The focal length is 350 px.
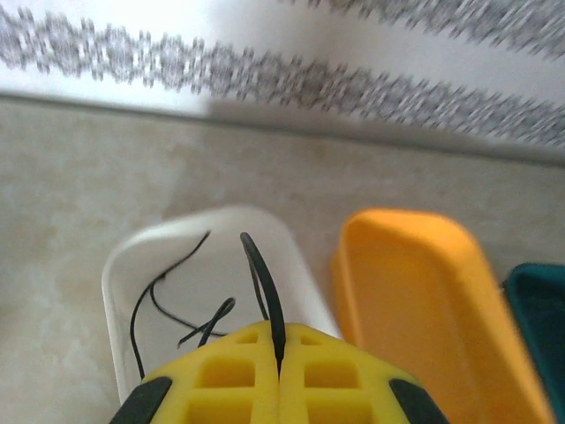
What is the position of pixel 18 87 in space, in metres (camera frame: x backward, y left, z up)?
(-0.426, 0.321, 0.158)

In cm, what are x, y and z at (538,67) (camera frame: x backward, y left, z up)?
(-46.1, -35.2, 19.8)

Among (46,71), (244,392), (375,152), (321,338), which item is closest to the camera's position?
(244,392)

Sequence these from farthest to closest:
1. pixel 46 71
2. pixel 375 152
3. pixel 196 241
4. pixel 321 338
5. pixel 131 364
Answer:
pixel 375 152
pixel 46 71
pixel 196 241
pixel 131 364
pixel 321 338

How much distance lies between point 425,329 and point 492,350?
6.2cm

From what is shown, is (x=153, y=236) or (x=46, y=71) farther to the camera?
(x=46, y=71)

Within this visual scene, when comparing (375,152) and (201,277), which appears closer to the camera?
(201,277)

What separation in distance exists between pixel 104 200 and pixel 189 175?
98 mm

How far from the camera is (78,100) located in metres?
0.447

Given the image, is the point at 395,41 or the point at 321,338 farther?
the point at 395,41

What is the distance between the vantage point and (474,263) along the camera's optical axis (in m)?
0.371

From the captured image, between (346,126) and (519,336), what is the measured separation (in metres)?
0.339

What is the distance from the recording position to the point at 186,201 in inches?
15.73

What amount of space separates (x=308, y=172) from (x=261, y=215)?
159 mm

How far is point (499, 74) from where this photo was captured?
18.34 inches

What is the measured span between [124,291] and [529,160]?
0.675 m

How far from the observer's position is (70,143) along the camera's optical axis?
1.340 feet

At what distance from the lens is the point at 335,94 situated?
1.554 feet

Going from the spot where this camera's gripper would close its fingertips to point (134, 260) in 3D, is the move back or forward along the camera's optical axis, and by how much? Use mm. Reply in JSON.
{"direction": "forward", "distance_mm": 210}

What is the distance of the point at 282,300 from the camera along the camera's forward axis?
0.351 meters

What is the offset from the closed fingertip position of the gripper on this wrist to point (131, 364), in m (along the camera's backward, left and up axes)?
(-0.182, 0.118, -0.085)

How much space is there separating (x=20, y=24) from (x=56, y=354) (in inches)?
13.57

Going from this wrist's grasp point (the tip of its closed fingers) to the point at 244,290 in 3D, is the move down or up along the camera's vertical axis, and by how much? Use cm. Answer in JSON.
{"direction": "down", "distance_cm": 4.1}

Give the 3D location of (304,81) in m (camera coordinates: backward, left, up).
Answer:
(-0.454, -0.036, 0.174)

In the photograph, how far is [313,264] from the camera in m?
0.391

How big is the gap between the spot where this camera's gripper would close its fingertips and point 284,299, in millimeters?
257

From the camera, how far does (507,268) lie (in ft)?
1.483
